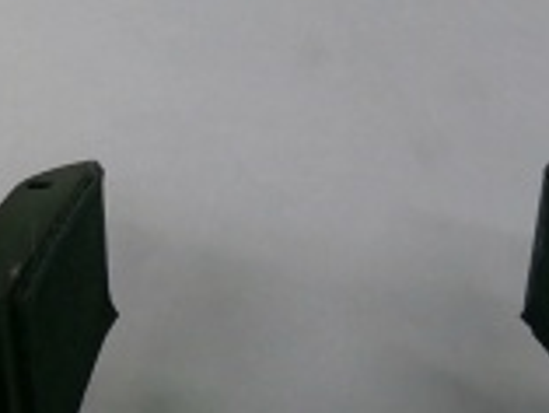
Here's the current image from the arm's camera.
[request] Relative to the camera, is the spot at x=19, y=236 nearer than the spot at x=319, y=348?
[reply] Yes.
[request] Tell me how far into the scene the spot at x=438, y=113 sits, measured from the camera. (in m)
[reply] 0.147
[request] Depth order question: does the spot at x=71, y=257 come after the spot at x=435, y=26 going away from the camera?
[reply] No.
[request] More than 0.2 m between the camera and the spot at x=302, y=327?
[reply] No.
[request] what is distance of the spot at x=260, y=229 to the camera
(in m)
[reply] 0.130
